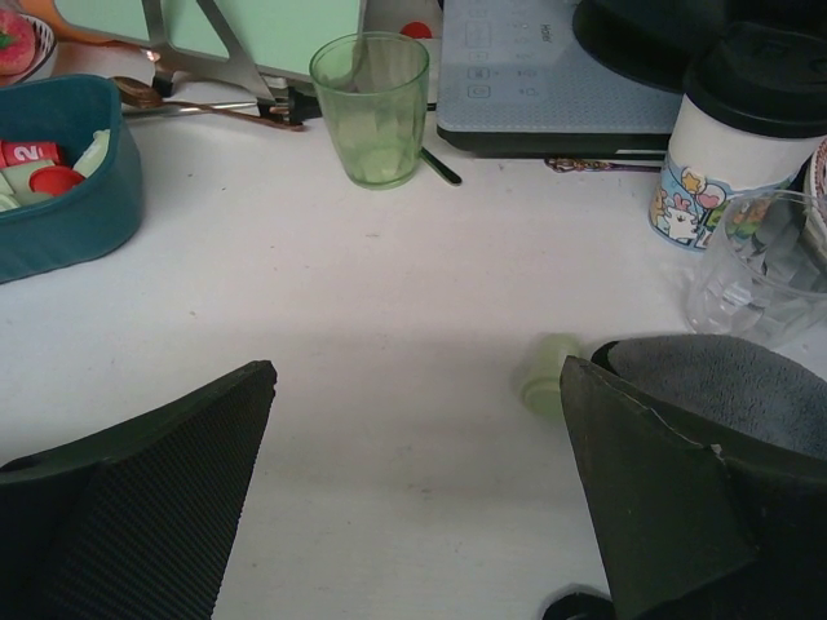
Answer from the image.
Operator: If the gripper heads right from where it is now, is it moving toward the green cup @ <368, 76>?
Robot: No
Operator: Is the dark teal storage basket @ <82, 225> left or right of the fingertips from this viewpoint?
Robot: Left
Operator: To get the dark teal storage basket @ <82, 225> to the green cup, which way does it have to go in the frame: down or up?
Robot: Up
